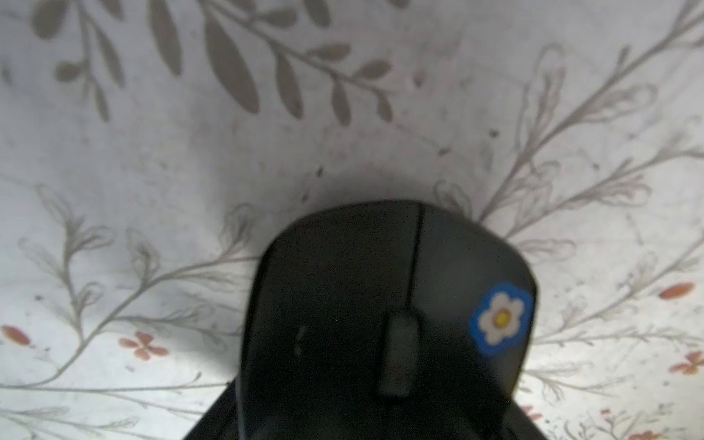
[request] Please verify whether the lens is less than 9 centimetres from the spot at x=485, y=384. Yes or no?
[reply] yes
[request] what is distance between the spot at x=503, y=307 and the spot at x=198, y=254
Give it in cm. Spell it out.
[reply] seven centimetres
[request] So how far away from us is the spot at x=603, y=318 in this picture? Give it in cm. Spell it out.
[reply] eight centimetres
